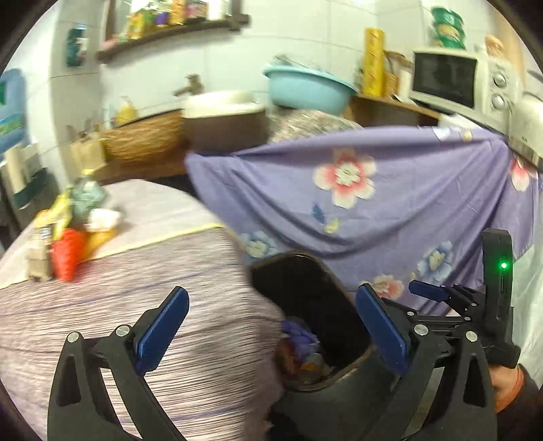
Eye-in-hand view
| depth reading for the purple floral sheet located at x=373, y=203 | 18.3 in |
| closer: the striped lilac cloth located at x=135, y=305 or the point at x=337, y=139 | The striped lilac cloth located at x=135, y=305 |
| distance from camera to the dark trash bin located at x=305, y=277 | 20.2 in |
